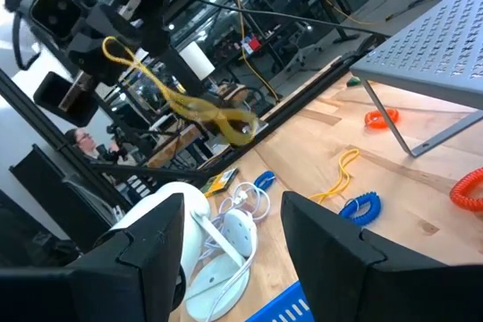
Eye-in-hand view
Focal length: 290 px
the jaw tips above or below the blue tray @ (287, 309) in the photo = Above.
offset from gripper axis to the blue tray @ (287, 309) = 5 centimetres right and 15 centimetres down.
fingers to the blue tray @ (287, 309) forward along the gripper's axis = 9 centimetres.
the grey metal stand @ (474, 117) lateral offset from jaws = 29 centimetres right.
